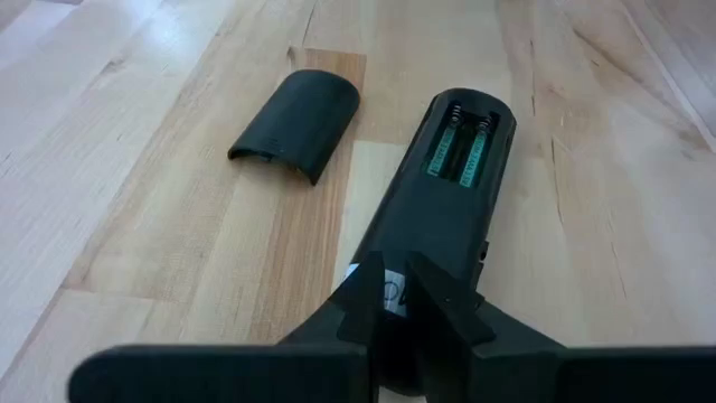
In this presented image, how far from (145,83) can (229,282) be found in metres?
0.126

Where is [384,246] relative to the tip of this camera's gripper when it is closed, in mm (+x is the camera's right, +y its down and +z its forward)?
(-3, -6, 4)

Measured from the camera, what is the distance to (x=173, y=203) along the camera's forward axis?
5.70 inches

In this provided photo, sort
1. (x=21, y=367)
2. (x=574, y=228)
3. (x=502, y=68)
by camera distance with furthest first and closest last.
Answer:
(x=502, y=68) > (x=574, y=228) > (x=21, y=367)

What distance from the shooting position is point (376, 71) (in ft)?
0.667

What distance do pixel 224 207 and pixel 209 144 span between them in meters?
0.037

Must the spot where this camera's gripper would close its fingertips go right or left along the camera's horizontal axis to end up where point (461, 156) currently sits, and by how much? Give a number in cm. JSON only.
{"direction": "right", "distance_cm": 2.9}

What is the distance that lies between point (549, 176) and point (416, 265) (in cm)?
10.6

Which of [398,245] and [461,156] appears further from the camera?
[461,156]

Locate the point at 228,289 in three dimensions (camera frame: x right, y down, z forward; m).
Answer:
(-0.046, 0.029, 0.126)

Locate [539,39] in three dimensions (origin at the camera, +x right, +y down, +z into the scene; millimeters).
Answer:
(117, -108, 235)

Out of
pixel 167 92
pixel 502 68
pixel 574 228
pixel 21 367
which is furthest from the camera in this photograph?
pixel 502 68

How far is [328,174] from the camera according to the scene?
158 millimetres

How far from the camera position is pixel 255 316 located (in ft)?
0.397

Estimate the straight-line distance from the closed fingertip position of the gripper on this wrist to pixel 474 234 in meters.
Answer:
0.031

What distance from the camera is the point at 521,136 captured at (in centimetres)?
18.1

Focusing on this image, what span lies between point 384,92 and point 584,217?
0.370ft

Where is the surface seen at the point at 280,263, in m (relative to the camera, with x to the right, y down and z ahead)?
(-0.030, 0.021, 0.133)

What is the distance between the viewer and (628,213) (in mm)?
157

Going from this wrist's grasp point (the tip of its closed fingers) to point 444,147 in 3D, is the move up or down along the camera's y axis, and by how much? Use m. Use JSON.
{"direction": "up", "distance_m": 0.042}

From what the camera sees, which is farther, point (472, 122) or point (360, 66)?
point (360, 66)

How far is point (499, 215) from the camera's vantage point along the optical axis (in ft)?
0.497

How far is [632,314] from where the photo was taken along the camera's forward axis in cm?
13.0

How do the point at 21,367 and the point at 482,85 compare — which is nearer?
the point at 21,367

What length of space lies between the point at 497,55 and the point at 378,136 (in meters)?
0.106

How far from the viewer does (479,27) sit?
0.781 feet

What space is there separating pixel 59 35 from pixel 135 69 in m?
0.060
